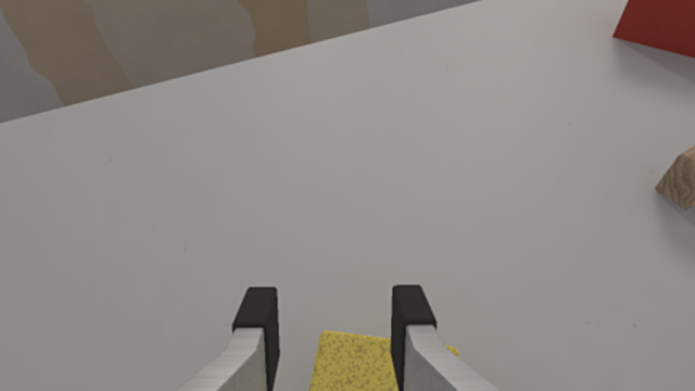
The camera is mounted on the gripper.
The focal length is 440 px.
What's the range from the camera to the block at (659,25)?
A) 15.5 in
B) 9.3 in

A) 15.5 in

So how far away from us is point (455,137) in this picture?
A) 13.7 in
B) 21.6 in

A) 13.7 in

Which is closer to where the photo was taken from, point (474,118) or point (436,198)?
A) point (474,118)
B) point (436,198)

B) point (436,198)

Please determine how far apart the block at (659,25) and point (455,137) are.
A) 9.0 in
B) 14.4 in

A) 9.0 in

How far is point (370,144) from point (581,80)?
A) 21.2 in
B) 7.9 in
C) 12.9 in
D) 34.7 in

B) 7.9 in

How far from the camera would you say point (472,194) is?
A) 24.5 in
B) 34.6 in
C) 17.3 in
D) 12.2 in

D) 12.2 in

